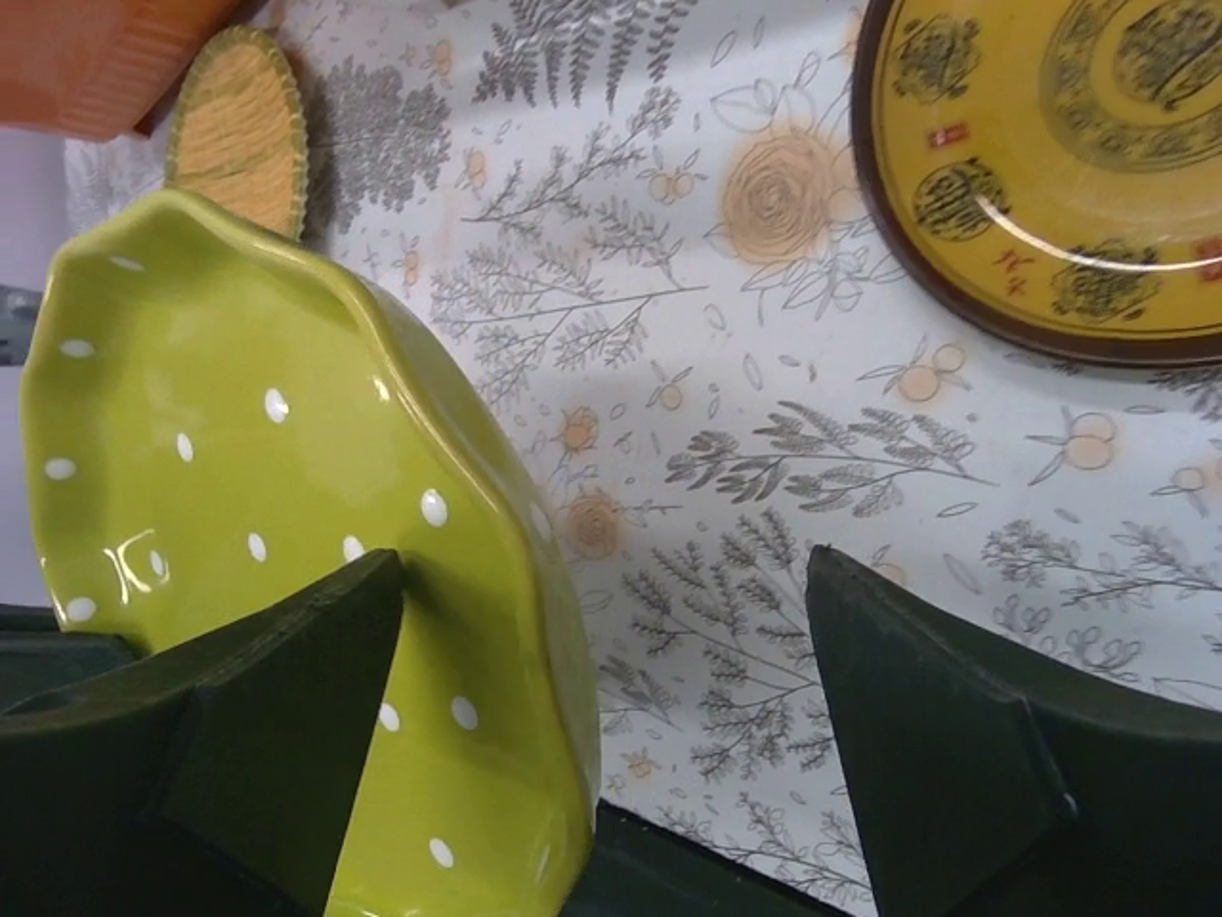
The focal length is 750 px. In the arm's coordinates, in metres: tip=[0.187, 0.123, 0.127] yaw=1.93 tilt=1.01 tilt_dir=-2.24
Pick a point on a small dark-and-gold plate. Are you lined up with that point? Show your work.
Small dark-and-gold plate: pixel (1070, 172)
Going straight down, the gripper lands at: (604, 563)
Error right in the picture ≈ 0.061 m
Error up in the picture ≈ 0.092 m
Picture right, in the arm's axes = (cos(yaw), sin(yaw)) = (cos(1.93), sin(1.93)) = (-0.352, 0.936)
Picture up, in the arm's axes = (-sin(yaw), cos(yaw)) = (-0.936, -0.352)
Move = error right × picture right + error up × picture up = 0.061 × (-0.352, 0.936) + 0.092 × (-0.936, -0.352) = (-0.108, 0.025) m
New position = tip + move = (0.187, 0.123) + (-0.108, 0.025) = (0.079, 0.148) m
Length of the move = √((-0.108)² + 0.025²) = 0.111 m
Lined up (within 0.02 m)? 0.111 ≥ 0.02, so no
